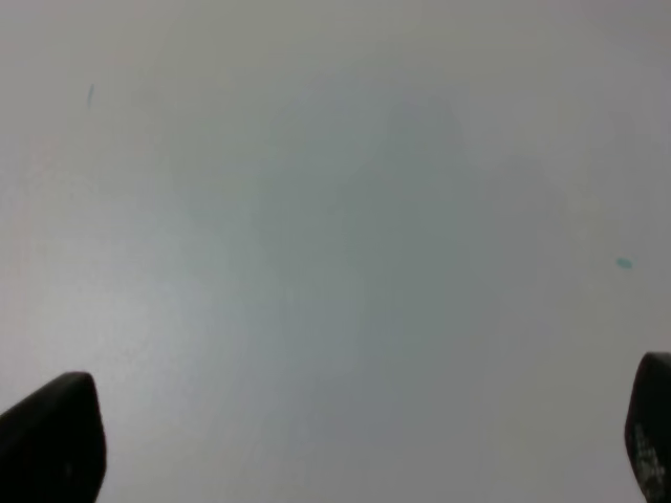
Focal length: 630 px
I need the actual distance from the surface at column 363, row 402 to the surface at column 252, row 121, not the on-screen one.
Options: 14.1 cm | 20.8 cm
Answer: 20.8 cm
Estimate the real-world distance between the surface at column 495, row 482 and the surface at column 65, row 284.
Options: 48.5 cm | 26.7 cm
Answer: 26.7 cm
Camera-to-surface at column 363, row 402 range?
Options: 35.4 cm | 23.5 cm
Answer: 35.4 cm
